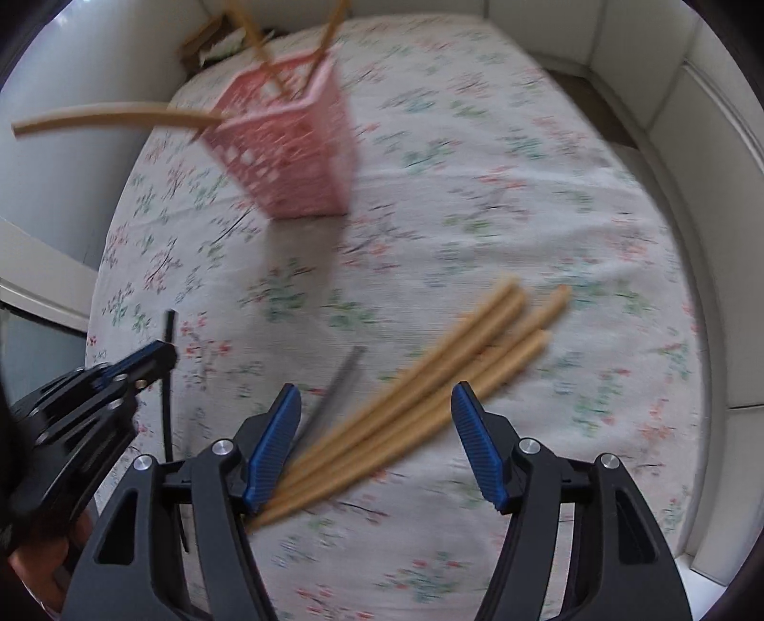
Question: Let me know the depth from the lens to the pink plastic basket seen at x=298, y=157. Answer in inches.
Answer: 5.4 in.

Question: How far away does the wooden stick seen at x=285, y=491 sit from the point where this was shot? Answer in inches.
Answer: 6.0 in.

